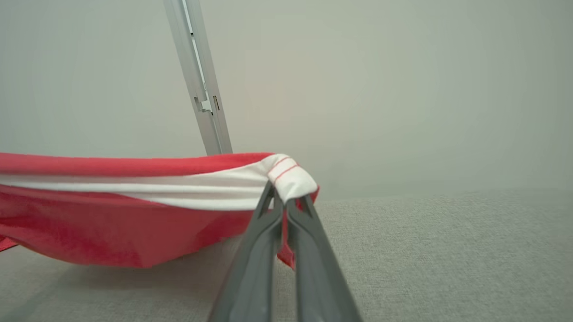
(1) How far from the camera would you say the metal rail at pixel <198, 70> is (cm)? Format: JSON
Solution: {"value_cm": 57.0}
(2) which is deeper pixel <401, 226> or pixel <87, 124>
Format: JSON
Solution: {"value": "pixel <87, 124>"}
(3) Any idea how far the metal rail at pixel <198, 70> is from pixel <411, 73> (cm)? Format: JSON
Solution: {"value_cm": 48.9}
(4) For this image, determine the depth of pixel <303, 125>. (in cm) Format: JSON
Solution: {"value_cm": 60.4}
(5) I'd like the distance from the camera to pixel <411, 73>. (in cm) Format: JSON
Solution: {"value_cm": 54.2}
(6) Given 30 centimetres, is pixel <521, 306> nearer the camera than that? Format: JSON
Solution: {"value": true}
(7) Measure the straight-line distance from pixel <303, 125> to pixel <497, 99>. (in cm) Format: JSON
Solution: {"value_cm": 44.4}
